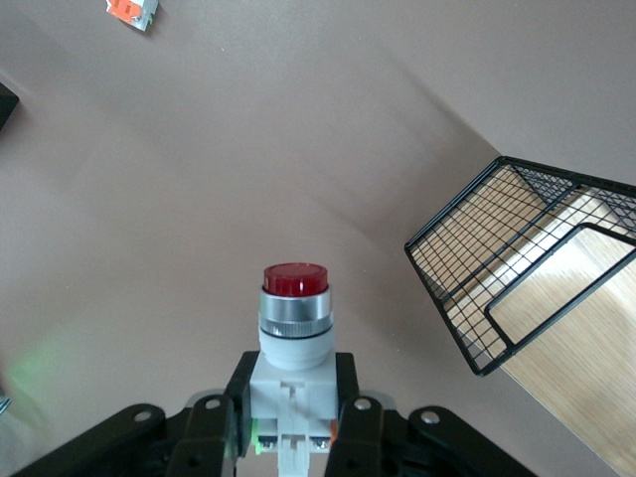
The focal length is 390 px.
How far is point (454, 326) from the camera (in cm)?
30.9
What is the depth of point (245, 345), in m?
0.53
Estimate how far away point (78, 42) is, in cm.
42.0
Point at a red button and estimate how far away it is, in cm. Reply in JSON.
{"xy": [292, 280], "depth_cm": 13.4}
